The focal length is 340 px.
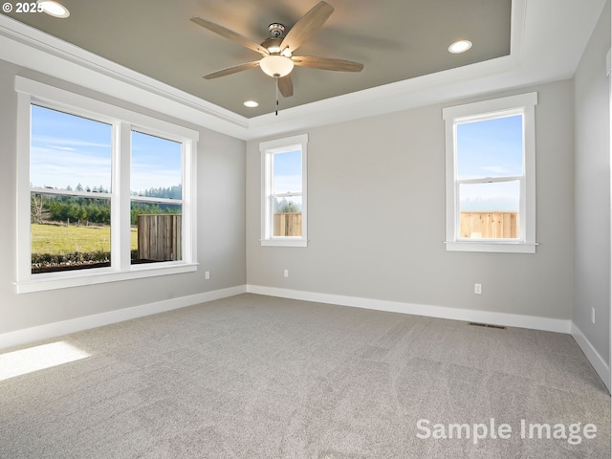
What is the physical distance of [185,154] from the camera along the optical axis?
4.97 meters

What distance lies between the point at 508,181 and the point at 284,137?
3.25 metres

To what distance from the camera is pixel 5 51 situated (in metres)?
2.98

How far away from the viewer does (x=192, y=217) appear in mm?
4969

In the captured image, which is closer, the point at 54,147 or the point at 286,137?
the point at 54,147

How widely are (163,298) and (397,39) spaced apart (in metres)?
4.08

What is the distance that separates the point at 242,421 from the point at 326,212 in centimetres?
347

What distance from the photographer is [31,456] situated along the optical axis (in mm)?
1606

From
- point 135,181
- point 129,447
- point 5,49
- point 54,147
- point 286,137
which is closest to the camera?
point 129,447

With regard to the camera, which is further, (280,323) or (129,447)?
(280,323)

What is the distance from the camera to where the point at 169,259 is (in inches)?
190

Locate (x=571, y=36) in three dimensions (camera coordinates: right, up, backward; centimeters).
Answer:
(216, 157, -274)

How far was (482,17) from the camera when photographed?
8.85 feet

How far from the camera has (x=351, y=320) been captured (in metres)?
4.01

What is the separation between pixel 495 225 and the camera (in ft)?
12.8

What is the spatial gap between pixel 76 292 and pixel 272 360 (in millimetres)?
2391

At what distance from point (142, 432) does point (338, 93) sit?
153 inches

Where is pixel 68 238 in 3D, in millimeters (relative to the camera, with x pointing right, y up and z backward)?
(-2591, -99, -3678)

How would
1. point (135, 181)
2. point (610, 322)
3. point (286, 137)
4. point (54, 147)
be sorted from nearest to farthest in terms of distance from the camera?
point (610, 322) < point (54, 147) < point (135, 181) < point (286, 137)

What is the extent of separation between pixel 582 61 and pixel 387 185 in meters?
2.23

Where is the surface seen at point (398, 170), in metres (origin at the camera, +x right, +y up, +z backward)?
(1.21, 0.77, -4.43)

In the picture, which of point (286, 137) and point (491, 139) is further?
point (286, 137)

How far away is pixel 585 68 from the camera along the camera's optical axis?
9.55 feet
